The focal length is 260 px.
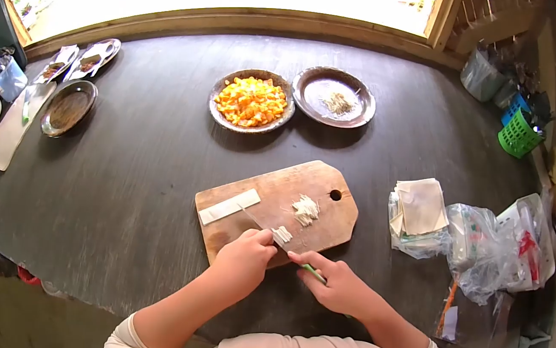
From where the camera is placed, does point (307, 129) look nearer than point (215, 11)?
Yes

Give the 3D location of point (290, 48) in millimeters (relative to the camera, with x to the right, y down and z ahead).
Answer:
(43, -349, 675)

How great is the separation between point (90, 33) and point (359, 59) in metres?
0.945

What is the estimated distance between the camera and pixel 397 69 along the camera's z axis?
2.217 feet

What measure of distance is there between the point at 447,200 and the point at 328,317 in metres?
0.347

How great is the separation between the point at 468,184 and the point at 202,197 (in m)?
0.599

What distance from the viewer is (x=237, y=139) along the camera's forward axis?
1.715 feet

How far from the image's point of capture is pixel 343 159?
514 millimetres

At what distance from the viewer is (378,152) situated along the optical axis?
0.528 m

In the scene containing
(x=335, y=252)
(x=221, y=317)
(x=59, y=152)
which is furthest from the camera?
(x=59, y=152)

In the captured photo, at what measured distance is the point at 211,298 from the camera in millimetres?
295

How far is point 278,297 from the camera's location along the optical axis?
0.390 metres

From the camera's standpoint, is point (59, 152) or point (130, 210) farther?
point (59, 152)

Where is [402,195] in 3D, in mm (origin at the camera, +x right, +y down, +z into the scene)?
(240, 39, 461)

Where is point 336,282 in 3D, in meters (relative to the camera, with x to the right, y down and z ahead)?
(0.084, 0.147, 0.334)

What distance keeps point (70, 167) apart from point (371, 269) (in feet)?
2.243

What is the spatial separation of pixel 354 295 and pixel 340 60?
1.948 ft

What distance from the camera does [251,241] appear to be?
0.340 metres

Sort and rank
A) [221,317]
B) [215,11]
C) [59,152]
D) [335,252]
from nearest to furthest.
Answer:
[221,317] < [335,252] < [59,152] < [215,11]

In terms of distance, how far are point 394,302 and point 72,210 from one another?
667 mm

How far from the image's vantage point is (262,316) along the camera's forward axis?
375 millimetres

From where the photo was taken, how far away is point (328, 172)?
1.577ft

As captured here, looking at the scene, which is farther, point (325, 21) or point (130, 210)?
point (325, 21)
